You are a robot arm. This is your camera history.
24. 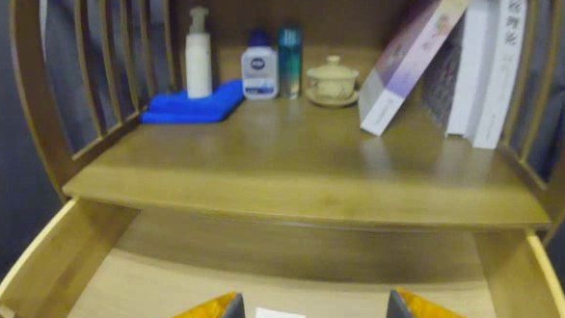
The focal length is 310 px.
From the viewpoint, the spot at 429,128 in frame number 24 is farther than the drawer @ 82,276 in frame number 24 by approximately 11.6 cm.
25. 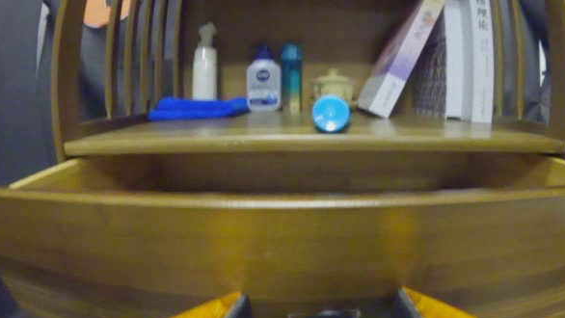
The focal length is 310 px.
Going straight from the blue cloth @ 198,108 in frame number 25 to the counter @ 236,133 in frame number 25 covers 20.5 cm.
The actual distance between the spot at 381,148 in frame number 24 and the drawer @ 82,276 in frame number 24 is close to 41.5 cm.
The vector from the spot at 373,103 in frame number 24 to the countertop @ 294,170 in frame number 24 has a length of 15.0 cm.
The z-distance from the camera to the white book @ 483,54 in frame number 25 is 36.5 cm.
